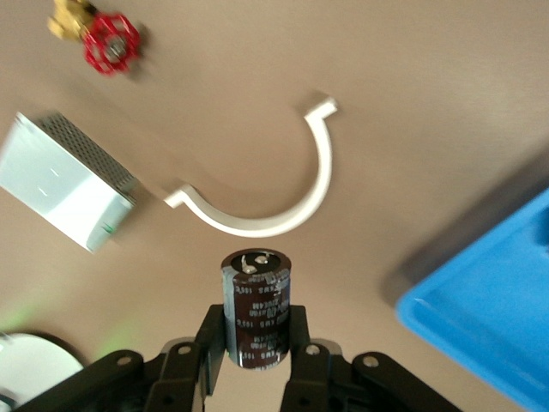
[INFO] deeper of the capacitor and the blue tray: The blue tray.
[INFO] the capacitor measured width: 0.027 metres.
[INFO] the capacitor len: 0.051 metres.
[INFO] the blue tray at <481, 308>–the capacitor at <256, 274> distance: 0.371 metres.
